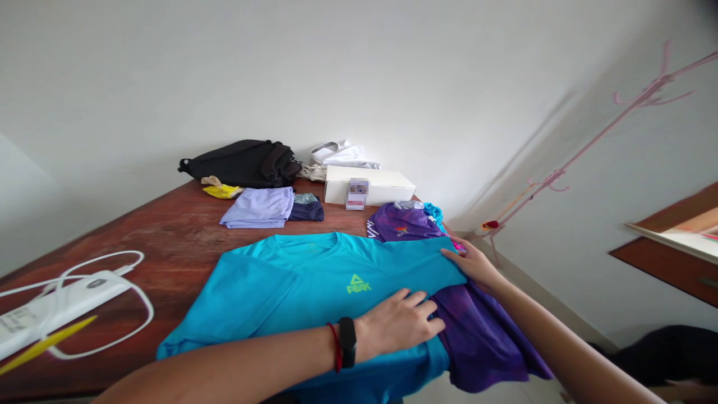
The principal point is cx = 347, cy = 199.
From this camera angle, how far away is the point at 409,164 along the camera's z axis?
1.175m

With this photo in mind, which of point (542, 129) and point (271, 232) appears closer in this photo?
point (271, 232)

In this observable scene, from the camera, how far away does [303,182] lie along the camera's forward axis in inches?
33.97

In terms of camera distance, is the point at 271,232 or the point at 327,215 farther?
the point at 327,215

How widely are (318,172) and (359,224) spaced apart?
1.386 feet

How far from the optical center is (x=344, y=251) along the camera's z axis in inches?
17.65

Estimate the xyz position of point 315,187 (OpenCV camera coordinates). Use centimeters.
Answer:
(-14.9, -7.1, 79.9)

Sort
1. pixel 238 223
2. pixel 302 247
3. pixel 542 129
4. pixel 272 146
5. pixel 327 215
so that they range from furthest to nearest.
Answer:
1. pixel 542 129
2. pixel 272 146
3. pixel 327 215
4. pixel 238 223
5. pixel 302 247

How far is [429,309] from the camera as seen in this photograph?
0.290 m

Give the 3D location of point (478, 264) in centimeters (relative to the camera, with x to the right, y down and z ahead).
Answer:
(25.8, 16.9, 34.1)

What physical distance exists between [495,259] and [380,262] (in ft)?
5.438

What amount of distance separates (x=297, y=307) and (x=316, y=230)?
240 mm

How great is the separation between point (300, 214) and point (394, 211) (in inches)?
12.48

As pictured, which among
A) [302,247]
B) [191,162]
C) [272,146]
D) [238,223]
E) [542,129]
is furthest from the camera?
[542,129]

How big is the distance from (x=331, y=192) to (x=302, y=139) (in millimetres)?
634

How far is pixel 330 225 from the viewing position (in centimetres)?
54.4

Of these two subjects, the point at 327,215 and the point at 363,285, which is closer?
the point at 363,285

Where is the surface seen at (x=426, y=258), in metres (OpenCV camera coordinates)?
(0.189, 0.186, 0.417)

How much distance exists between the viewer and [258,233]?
482 mm

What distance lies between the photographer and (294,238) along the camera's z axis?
0.463 metres

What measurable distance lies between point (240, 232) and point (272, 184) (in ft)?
0.831

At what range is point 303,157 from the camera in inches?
41.23

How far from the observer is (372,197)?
0.649 metres
